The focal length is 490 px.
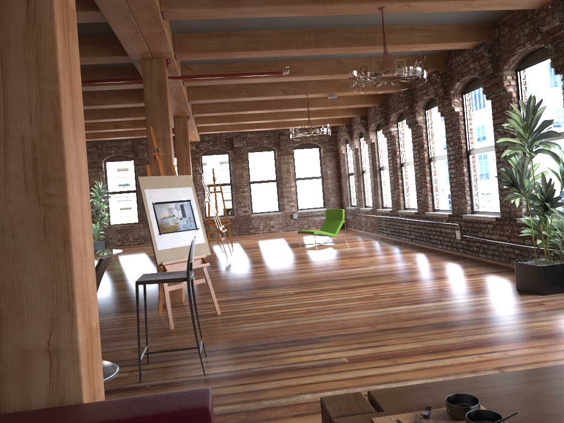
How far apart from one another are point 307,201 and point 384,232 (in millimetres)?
4299

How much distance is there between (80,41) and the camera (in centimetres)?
600

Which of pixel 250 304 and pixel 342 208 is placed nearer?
pixel 250 304

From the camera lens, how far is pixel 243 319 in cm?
507

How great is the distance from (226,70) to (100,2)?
11.3ft

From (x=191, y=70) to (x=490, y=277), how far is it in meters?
5.23

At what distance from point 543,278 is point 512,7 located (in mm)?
2961

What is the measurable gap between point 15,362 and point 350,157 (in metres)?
13.9

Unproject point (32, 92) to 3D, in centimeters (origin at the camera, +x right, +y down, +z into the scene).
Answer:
(-89, -34, 174)

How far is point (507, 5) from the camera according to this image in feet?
17.5

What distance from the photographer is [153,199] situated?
17.0ft

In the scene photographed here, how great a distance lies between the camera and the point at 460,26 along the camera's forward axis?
6.65m

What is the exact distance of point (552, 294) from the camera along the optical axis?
508cm

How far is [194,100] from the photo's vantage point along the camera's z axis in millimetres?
9068

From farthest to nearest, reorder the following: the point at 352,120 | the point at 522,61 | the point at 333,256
the point at 352,120, the point at 333,256, the point at 522,61

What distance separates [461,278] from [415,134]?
4108 millimetres

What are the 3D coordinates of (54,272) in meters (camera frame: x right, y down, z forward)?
(-0.81, 0.30, 1.74)

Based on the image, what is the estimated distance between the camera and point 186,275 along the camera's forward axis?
354cm

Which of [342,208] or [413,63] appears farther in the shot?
[342,208]

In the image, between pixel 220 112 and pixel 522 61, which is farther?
pixel 220 112

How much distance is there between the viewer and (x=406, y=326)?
4.35 m

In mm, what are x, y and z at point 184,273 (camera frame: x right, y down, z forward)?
(-757, 655, 3780)

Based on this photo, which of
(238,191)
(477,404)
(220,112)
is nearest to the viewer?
(477,404)
